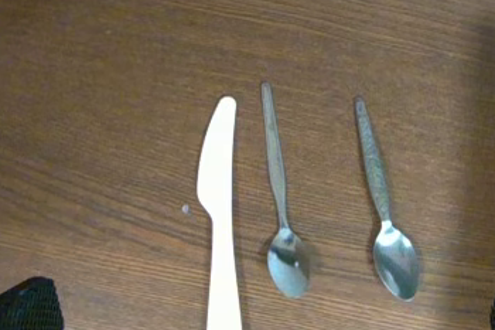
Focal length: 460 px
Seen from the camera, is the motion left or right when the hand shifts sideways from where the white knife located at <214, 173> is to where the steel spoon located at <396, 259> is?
right
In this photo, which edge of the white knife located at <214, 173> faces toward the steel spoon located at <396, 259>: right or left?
right
